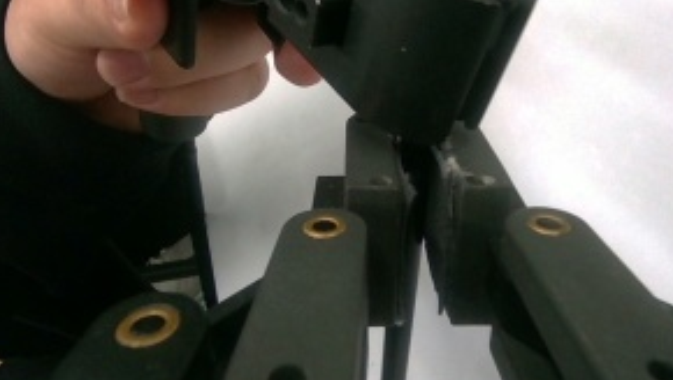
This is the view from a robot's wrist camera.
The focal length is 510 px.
Who is nearer to the camera, the point at (579, 66) or the point at (272, 75)? The point at (579, 66)
depth of the point at (530, 369) About 7.2 cm
Estimate the distance from the camera to the point at (386, 302). About 8.7 cm
If I'm looking through this camera, how far away is the point at (205, 61)? About 15.1 cm
